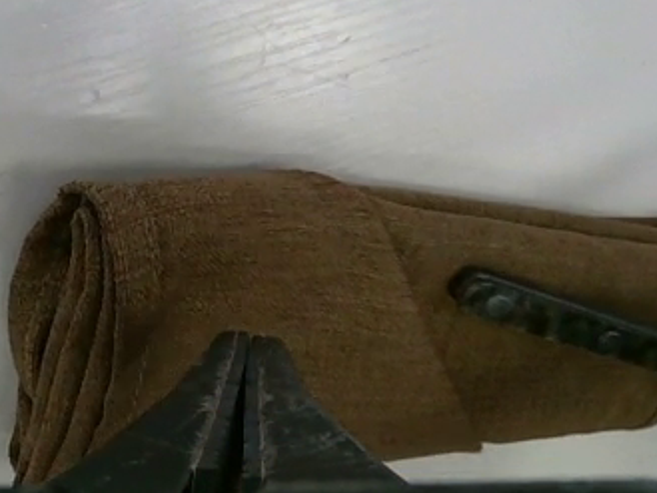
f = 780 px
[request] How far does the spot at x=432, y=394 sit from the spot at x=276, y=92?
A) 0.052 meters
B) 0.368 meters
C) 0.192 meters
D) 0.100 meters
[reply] D
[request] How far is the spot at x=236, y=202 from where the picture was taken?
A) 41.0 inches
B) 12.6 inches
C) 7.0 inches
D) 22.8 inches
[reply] C
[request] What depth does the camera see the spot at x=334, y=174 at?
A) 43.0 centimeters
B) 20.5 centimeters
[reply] B
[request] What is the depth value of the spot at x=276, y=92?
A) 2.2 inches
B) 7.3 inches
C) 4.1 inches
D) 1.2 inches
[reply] B
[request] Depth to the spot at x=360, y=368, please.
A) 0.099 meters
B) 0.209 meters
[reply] B
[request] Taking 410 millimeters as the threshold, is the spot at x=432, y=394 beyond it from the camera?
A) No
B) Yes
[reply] A
